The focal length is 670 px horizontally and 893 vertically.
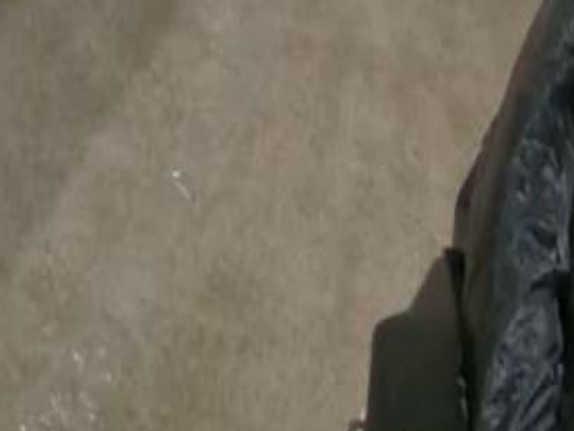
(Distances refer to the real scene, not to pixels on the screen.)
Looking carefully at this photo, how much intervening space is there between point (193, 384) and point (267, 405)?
0.059 meters

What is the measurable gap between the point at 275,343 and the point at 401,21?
51.3 cm

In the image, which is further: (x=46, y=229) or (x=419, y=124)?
(x=419, y=124)

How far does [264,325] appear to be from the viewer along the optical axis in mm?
596

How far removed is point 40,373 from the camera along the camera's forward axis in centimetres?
51.6

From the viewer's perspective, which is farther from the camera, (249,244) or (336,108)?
(336,108)

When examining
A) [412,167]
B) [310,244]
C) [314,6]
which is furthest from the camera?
[314,6]

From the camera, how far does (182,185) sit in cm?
66.3

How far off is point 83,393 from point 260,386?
0.132m

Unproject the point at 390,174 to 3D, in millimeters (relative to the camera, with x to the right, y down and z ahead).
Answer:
(119, -35, 767)

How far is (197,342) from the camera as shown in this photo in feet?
1.863

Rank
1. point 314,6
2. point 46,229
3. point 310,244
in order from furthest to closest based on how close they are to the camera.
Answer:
1. point 314,6
2. point 310,244
3. point 46,229

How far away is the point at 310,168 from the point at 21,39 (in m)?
0.285

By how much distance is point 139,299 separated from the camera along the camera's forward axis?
0.575 m

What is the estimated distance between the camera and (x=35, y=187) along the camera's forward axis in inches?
24.05

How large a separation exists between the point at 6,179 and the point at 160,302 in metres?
0.147

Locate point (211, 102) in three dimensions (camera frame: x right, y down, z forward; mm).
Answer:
(-74, -87, 743)

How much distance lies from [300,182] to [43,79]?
24.6 cm

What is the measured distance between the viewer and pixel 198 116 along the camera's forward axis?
724 millimetres

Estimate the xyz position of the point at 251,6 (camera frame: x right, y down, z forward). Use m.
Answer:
(-0.038, -0.189, 0.866)

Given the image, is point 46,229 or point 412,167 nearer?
point 46,229

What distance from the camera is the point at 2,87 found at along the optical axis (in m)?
0.666

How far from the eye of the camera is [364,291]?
65.4 centimetres
